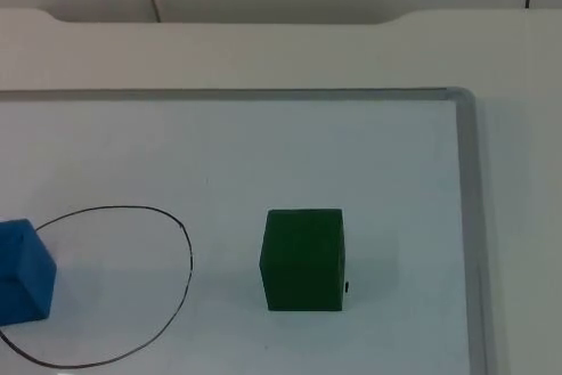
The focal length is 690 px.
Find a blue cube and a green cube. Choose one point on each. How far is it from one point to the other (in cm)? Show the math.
Blue cube: at (23, 287), depth ≈ 43.3 cm
Green cube: at (304, 260), depth ≈ 42.1 cm
Offset across the image ≈ 17.5 cm
Depth offset = 43.3 - 42.1 = 1.2 cm
Total distance = sqrt(offset across the image^2 + depth offset^2) = sqrt(17.5^2 + 1.2^2) = 17.5 cm
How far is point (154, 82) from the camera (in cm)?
64.8
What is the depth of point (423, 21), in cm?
68.9
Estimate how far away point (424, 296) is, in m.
0.464
